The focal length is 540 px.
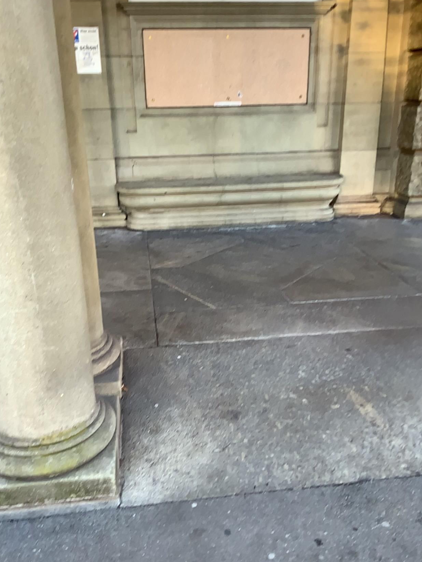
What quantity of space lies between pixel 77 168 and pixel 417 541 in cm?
176

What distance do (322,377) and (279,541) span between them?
1.13m

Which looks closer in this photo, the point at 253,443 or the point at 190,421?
the point at 253,443

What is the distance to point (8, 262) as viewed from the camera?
5.93ft

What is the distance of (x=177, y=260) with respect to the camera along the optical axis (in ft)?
15.5

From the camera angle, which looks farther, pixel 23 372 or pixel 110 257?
pixel 110 257

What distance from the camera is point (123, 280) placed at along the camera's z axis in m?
4.28

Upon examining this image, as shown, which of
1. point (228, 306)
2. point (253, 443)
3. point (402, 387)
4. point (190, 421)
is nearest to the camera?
point (253, 443)

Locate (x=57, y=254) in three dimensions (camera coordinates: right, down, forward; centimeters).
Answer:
(-53, -9, 187)

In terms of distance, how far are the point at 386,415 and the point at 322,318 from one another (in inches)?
42.6

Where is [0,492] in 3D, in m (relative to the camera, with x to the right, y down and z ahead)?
(-0.80, 0.81, 2.04)

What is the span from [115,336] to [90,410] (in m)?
1.18

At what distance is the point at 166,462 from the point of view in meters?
2.27

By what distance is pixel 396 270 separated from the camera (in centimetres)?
436

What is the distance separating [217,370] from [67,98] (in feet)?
5.51

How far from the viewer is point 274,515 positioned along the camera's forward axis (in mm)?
1986

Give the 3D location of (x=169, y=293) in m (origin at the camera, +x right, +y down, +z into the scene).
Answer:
(-0.31, 0.09, 4.01)

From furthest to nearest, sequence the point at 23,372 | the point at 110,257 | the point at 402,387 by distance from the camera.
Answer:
the point at 110,257, the point at 402,387, the point at 23,372

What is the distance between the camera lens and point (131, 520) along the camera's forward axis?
1.97 m

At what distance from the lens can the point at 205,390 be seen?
2.77m

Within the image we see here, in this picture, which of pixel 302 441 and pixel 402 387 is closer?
pixel 302 441

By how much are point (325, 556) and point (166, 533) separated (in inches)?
21.9

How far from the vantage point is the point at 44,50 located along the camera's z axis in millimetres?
1694
